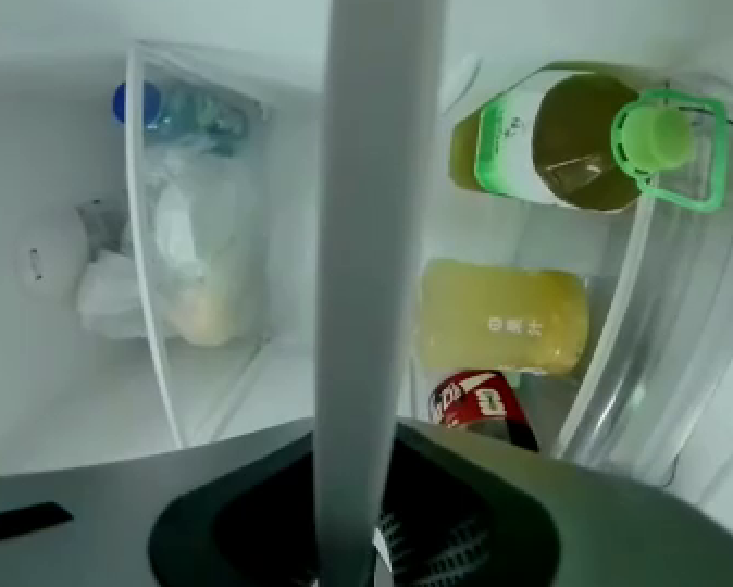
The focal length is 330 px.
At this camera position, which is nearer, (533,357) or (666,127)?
(666,127)

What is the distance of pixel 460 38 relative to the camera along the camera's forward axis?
16.0cm

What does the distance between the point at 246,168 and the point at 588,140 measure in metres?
0.42

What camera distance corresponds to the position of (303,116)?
442 millimetres

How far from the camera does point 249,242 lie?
1.512 feet

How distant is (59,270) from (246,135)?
302mm

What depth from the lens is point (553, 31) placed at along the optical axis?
13.1 centimetres

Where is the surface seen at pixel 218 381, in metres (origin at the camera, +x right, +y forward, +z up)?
(-0.218, 0.467, -0.135)

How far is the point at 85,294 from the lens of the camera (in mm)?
343

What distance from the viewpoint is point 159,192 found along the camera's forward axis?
282mm

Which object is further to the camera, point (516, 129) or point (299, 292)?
point (299, 292)

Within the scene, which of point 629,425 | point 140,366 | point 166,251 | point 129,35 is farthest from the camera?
point 140,366

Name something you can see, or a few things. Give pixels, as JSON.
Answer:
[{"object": "shelf", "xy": [379, 75]}]

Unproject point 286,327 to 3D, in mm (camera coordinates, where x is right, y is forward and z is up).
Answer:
(-144, 586, -62)

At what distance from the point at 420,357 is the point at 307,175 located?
33.4 centimetres

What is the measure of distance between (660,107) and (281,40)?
0.786ft

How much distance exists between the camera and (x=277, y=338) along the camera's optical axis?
596mm

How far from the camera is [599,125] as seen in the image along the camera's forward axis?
0.481ft
